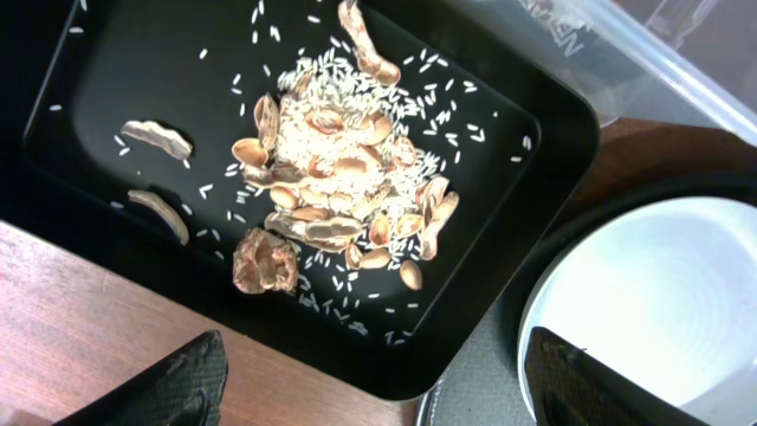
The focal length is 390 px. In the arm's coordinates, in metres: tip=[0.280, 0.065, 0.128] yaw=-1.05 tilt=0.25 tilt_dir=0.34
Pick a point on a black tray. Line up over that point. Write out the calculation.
Black tray: at (127, 72)
Spot straight below the gripper: (367, 224)
Error right in the image ≈ -0.127 m
Error up in the image ≈ 0.081 m
Image right, in the arm's axes = (cos(yaw), sin(yaw)) = (cos(-1.05), sin(-1.05)) = (0.498, -0.867)
Image up, in the arm's axes = (-sin(yaw), cos(yaw)) = (0.867, 0.498)
Move = error right · image right + error up · image up = -0.127 · (0.498, -0.867) + 0.081 · (0.867, 0.498) = (0.007, 0.150) m
Target = tip + move = (0.280, 0.065) + (0.007, 0.150) = (0.287, 0.215) m
Distance to move = √(0.007² + 0.150²) = 0.150 m
Already lined up (within 0.02 m)? 0.150 ≥ 0.02, so no
